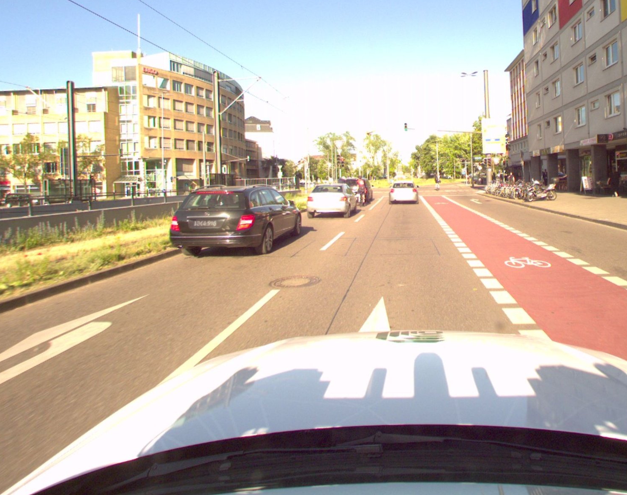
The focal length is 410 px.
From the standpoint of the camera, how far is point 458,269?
6.67m

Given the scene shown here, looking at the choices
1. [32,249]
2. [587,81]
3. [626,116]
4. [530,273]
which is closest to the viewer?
[530,273]

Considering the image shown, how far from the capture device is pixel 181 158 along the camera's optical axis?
3171 inches

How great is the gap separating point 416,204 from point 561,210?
9.35 m

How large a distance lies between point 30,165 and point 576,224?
3474 inches

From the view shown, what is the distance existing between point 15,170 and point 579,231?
8822 cm

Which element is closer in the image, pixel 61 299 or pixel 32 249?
pixel 61 299

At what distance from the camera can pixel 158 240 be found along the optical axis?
34.7 ft

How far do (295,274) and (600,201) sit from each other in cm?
1778

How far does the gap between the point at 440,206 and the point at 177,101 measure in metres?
69.9

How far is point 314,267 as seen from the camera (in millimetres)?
7497

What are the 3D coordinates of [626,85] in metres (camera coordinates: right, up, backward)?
(15.89, 7.94, -17.09)

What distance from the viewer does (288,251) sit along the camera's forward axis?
9482mm

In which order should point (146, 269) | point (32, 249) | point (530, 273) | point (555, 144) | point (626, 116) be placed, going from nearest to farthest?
point (530, 273)
point (146, 269)
point (32, 249)
point (626, 116)
point (555, 144)

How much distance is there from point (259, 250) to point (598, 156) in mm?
23113

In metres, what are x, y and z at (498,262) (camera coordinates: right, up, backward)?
(3.30, -0.31, -6.94)

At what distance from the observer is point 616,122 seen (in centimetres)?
1854

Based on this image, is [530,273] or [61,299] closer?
[530,273]

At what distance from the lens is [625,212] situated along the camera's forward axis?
12.7 meters

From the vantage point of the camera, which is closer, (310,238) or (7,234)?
(310,238)

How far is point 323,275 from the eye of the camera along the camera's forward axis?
6.86 metres

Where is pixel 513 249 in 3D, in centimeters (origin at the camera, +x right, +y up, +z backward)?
(424, -10, -814)

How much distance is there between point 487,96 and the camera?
34824mm
